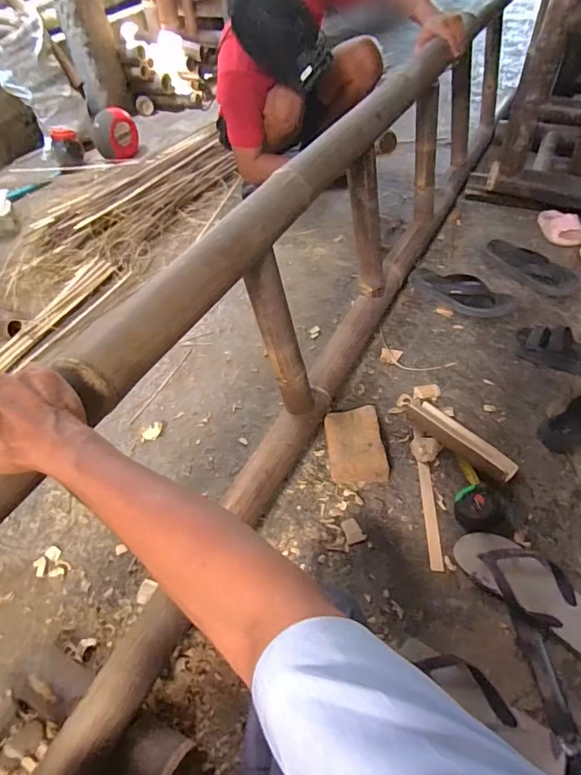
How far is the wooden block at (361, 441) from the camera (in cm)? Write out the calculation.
Endpoints: (347, 410), (363, 486)
True size: about 16.5 cm
Size in the image = sqrt((363 - 347)^2 + (486 - 410)^2) = 78 px
Focal length: about 470 px
Distance from the camera = focal length * true size / size in the image = 470 * 16.5 / 78 = 99.4 cm
